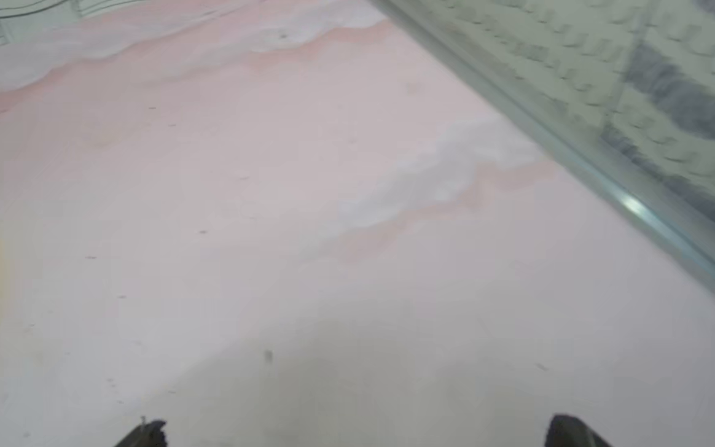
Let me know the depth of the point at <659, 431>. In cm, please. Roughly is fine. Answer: 14 cm
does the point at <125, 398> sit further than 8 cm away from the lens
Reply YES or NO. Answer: YES
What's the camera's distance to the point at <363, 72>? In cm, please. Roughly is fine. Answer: 28 cm
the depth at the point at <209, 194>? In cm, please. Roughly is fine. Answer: 22 cm
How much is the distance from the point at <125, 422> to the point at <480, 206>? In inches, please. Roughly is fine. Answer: 7 in
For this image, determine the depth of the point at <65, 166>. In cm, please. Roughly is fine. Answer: 25 cm
